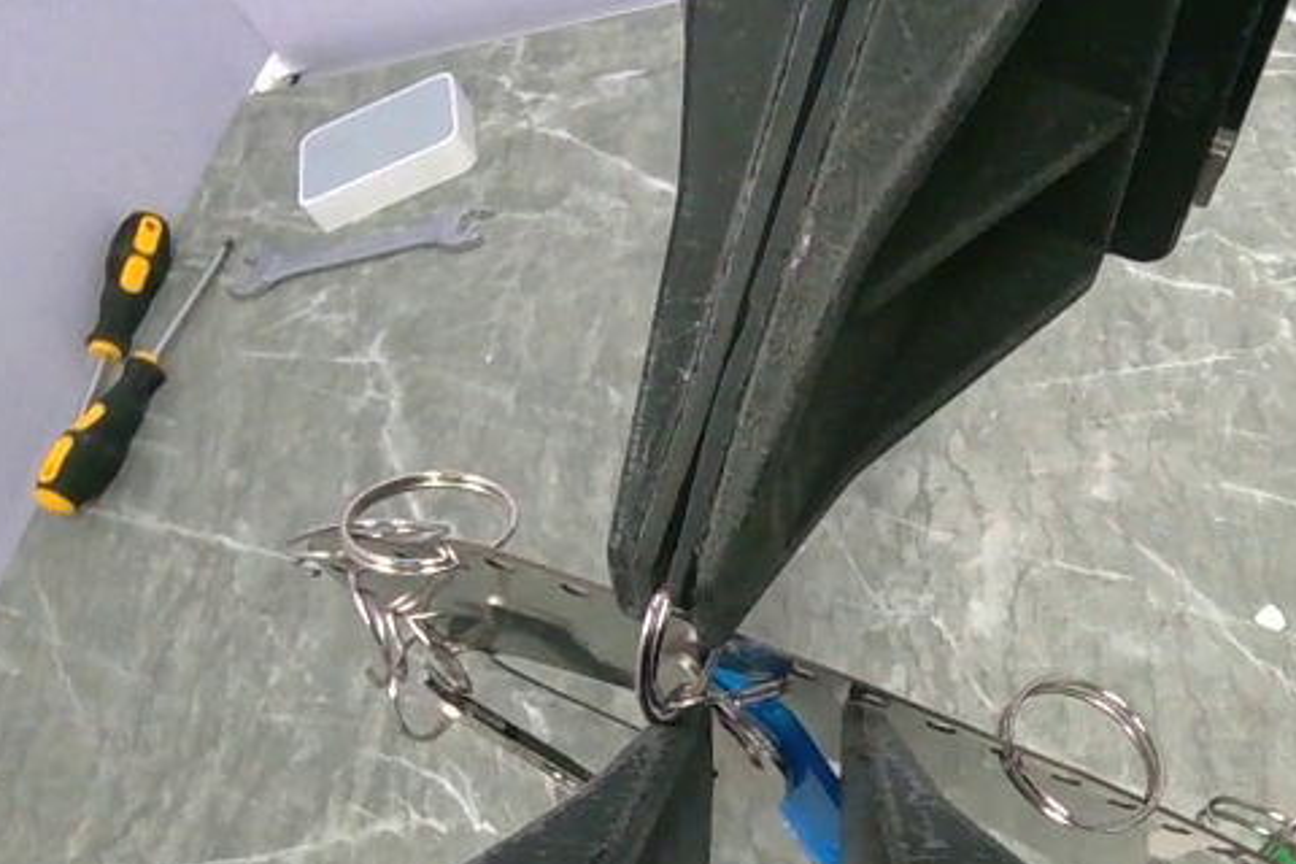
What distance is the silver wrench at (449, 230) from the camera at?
647 millimeters

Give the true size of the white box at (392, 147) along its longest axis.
110 millimeters

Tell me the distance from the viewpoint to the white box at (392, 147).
673 millimeters

